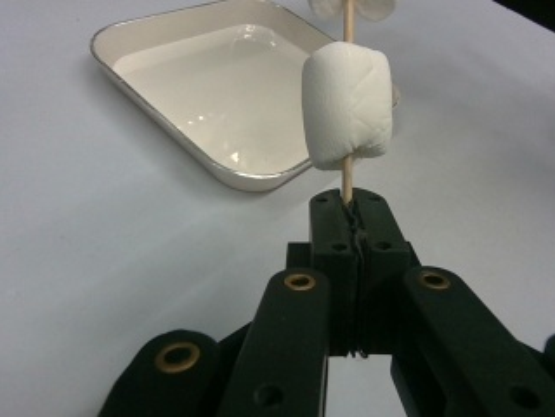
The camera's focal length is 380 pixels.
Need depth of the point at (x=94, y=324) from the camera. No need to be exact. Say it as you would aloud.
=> One hundred forty-six millimetres
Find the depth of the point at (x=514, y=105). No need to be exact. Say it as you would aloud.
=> Three hundred three millimetres
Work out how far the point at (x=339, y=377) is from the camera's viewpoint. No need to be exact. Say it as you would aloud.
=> One hundred forty-six millimetres
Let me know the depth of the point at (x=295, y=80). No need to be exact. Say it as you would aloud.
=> Two hundred sixty-five millimetres
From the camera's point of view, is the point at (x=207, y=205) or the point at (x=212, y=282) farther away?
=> The point at (x=207, y=205)
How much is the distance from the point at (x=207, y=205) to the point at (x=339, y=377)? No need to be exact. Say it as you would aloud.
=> Ninety-nine millimetres
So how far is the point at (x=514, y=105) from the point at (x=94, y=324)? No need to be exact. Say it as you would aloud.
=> Three hundred thirty-eight millimetres
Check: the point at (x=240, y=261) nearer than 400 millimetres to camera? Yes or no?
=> Yes
